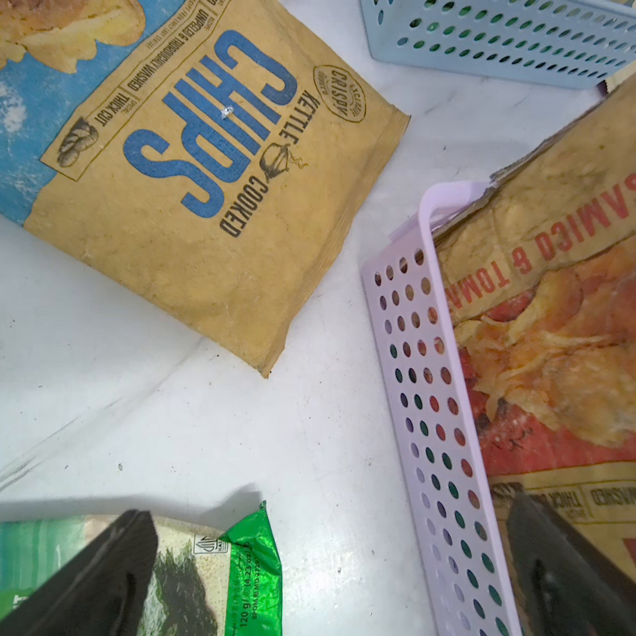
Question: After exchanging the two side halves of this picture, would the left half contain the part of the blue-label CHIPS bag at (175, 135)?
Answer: No

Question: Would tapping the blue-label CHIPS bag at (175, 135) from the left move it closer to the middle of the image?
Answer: Yes

